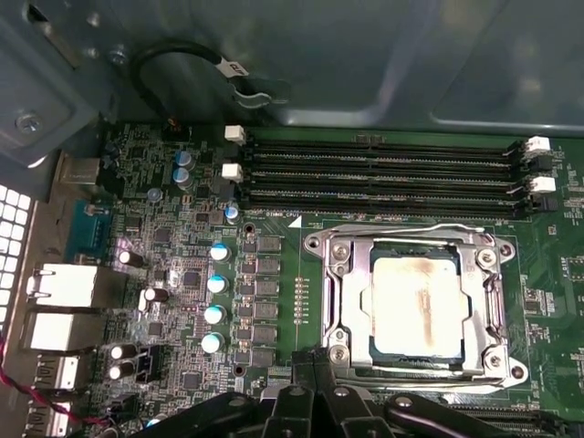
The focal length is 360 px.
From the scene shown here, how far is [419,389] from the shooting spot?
0.517 feet

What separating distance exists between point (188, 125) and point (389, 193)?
4.40 inches

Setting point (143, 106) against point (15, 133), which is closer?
point (15, 133)

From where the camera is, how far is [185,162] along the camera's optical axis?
0.593 ft

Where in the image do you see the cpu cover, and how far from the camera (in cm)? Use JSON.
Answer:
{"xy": [351, 292], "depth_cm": 16.6}

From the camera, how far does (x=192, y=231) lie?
18.0 centimetres

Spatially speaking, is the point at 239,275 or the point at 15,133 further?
the point at 239,275

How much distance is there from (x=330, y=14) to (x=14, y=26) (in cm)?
9.7

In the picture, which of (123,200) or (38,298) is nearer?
(38,298)

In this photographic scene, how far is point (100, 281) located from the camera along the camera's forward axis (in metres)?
0.150

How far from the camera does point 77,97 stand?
0.425 feet

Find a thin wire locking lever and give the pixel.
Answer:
(448, 224)

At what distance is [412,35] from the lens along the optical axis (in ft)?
0.432

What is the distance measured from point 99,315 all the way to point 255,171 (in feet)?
0.325

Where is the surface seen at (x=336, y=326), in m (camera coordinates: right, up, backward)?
(0.021, -0.047, -0.164)

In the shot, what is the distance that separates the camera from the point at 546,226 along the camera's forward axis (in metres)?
0.180

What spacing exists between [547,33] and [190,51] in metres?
0.131

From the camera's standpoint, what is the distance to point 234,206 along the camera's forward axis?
0.588ft

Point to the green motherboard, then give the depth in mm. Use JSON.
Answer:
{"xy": [182, 265], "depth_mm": 176}

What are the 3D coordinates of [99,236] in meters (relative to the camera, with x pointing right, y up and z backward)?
(-0.092, -0.007, -0.174)
